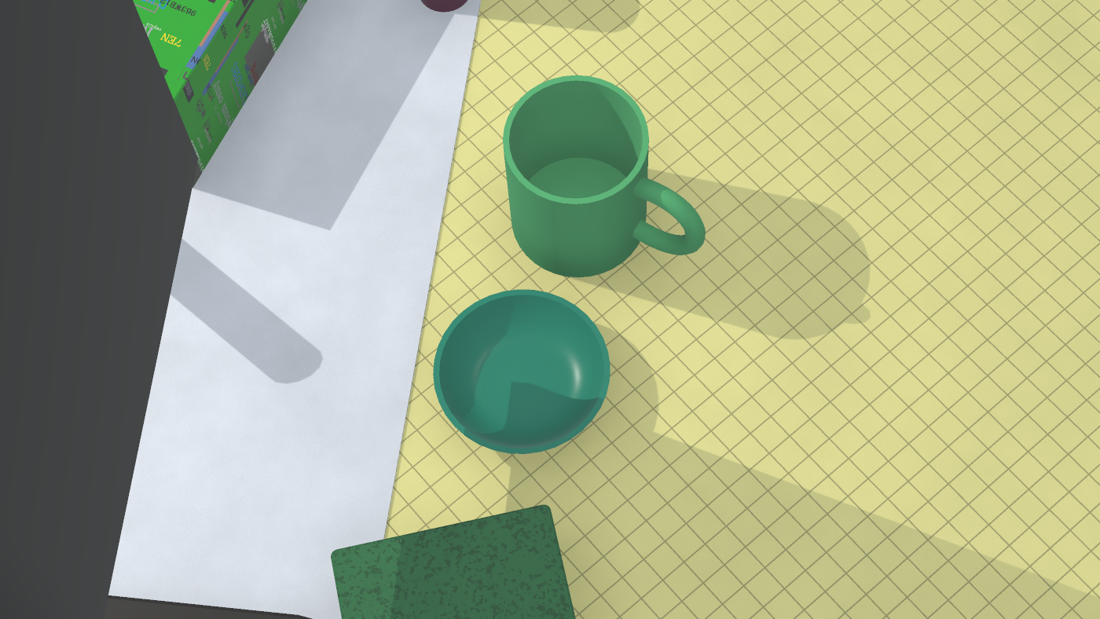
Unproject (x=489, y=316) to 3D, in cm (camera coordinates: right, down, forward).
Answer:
(-3.0, 0.3, 98.5)

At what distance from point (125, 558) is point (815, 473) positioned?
0.336 m

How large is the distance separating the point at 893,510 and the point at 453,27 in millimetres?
349

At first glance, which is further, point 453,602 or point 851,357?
point 851,357

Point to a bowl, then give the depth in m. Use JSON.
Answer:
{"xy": [522, 371], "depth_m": 0.982}

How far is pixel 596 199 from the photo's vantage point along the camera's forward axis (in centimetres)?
93.1

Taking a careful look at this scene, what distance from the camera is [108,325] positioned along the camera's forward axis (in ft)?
2.542

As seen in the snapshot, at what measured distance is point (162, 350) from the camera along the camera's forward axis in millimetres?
996

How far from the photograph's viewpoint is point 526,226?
977 millimetres

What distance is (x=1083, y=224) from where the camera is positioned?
1.010 m

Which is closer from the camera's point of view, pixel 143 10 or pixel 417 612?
pixel 417 612

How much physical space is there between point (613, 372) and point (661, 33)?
7.79 inches

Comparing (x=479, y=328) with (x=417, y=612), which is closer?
(x=417, y=612)

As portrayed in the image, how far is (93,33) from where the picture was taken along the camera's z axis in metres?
0.723

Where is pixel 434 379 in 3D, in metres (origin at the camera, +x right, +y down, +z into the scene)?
(-0.057, 0.034, 0.965)

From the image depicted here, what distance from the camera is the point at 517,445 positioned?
37.64 inches

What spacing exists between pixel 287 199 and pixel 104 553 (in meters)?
0.280

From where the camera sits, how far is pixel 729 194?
3.355ft
